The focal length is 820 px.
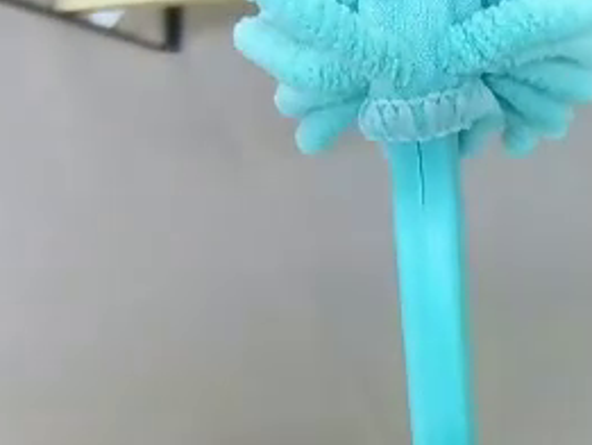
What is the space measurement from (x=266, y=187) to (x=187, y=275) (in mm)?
83

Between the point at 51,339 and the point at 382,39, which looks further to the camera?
the point at 51,339

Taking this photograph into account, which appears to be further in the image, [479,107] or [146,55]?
[146,55]

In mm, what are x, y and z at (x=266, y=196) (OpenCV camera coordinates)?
(-20, -17, 547)

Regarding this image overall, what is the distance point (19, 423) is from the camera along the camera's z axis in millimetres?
606

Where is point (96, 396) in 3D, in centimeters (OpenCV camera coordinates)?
(-14.9, 12.5, 58.8)

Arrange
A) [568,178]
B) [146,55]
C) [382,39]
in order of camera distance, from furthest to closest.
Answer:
1. [146,55]
2. [568,178]
3. [382,39]

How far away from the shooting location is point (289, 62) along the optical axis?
5.02 inches

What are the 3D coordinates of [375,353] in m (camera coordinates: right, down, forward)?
(0.052, 0.086, 0.539)

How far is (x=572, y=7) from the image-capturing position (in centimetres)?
11.8

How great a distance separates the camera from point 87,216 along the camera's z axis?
577 mm

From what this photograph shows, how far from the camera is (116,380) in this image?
1.912 feet

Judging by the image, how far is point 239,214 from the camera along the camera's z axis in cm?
55.2

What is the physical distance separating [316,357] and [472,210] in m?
0.143

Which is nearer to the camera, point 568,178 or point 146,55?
point 568,178

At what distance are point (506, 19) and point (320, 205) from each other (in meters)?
0.422

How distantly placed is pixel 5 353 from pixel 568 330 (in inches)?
16.21

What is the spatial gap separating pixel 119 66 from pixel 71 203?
0.335ft

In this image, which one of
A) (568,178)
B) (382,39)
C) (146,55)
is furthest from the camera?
(146,55)

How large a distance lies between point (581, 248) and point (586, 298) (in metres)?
0.033

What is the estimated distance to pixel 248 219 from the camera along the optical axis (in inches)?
21.69

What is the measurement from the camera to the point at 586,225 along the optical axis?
502mm

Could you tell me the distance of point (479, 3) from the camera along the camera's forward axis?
0.401 feet
